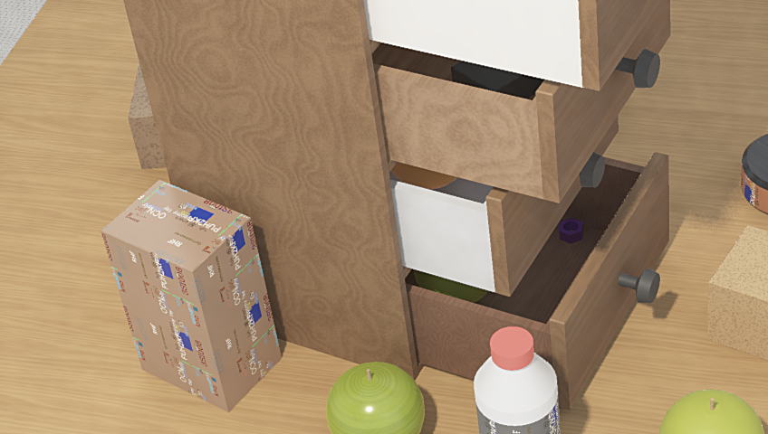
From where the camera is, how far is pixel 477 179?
1211 millimetres

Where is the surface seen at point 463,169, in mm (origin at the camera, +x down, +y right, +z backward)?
(-33, 55, -1211)

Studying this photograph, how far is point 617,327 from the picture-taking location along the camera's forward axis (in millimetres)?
1380

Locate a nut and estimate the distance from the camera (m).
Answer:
[573,227], 1.469 m

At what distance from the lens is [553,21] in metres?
1.08

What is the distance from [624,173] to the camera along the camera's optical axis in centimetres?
141.2

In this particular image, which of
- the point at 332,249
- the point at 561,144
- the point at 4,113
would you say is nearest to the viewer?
the point at 561,144

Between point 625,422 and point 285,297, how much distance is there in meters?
0.28

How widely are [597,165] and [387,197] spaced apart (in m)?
0.16

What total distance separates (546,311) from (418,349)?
0.11m

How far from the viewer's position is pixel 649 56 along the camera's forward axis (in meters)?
1.20

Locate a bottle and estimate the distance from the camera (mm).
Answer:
(516,388), 1213 mm

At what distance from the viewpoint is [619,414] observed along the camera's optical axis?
1327mm

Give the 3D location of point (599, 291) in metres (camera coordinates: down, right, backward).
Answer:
(0.056, 0.162, -1.315)

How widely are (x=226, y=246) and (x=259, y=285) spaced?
65 mm

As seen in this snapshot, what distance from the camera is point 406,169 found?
4.388 feet

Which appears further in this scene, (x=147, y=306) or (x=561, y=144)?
(x=147, y=306)

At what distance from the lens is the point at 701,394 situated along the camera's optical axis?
1.25 m
